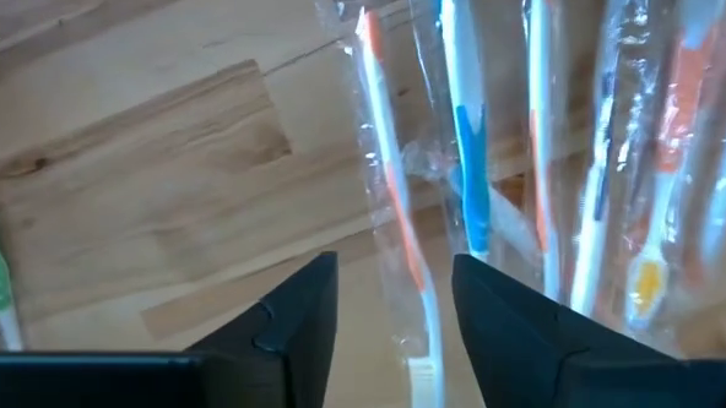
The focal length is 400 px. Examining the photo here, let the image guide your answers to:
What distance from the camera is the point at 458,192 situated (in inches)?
6.94

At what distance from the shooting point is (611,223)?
0.173 m

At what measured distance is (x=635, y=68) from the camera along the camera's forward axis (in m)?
0.164

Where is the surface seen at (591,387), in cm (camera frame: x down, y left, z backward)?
(2.4, -2.9, -5.1)

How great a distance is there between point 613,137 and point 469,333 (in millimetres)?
127

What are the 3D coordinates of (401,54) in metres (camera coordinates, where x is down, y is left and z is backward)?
(-0.063, -0.016, -0.167)

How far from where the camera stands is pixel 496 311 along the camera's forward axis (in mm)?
76

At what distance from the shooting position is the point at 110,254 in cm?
18.0

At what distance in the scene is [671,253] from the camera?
18.0 cm

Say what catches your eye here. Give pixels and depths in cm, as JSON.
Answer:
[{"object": "blue-handled toothbrush", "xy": [467, 164], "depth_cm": 16.5}, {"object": "orange-and-white toothbrush", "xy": [406, 229], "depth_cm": 18.0}]

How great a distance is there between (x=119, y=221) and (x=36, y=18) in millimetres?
90

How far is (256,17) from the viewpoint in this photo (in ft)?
0.535

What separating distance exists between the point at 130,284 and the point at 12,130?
0.084 metres

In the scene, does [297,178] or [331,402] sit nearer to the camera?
[297,178]

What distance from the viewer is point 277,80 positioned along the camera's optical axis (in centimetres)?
16.8

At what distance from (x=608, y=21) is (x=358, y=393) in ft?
0.655

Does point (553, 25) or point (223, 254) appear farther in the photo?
point (223, 254)
